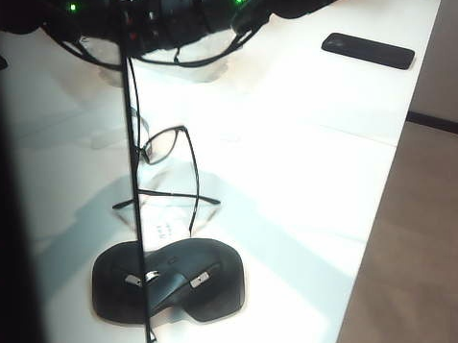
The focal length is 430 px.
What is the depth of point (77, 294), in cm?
39.3
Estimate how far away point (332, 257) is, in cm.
45.0
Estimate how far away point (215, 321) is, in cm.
38.6
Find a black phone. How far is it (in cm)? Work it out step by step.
Position in the image: (360, 48)
Edge pixels: (326, 39), (411, 60)
Span in pixels = √((411 - 326)² + (60 - 39)²) = 88 px
Real span ≈ 16.1 cm
Distance = focal length × real span / span in pixels = 430 × 16.1 / 88 = 78.7 cm
